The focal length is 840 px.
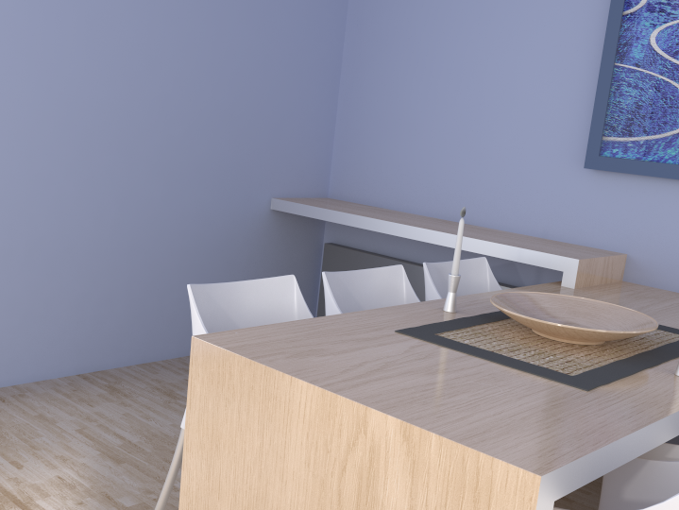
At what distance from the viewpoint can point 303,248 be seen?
16.1ft

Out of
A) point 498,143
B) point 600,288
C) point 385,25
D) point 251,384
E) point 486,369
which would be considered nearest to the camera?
point 251,384

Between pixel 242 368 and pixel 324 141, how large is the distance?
2995 millimetres

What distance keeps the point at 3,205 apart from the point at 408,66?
222 cm

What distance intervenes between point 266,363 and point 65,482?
48.5 inches

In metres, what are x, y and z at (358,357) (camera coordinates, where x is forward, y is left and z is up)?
(2.12, -0.05, -0.26)

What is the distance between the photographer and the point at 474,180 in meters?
4.30

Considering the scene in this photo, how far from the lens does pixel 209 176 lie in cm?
427

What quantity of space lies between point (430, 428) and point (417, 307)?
3.71 ft

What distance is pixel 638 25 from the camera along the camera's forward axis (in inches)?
143

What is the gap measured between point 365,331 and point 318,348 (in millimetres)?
266

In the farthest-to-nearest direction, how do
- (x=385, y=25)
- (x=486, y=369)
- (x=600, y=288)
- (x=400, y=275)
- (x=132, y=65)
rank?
(x=385, y=25), (x=132, y=65), (x=600, y=288), (x=400, y=275), (x=486, y=369)

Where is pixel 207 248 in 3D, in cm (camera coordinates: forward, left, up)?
(435, 69, 3)

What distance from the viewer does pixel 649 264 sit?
3726 millimetres

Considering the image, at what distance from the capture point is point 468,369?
6.95 feet

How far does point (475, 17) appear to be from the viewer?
4252mm

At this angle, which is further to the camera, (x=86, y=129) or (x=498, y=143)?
(x=498, y=143)

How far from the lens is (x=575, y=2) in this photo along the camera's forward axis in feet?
12.8

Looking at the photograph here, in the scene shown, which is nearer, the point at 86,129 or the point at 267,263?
the point at 86,129

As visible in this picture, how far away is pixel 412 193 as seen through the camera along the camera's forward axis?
456cm

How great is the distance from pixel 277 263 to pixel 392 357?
2659 mm

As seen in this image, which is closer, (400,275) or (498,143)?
(400,275)

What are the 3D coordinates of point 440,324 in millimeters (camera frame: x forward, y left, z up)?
(2563, -307, -212)
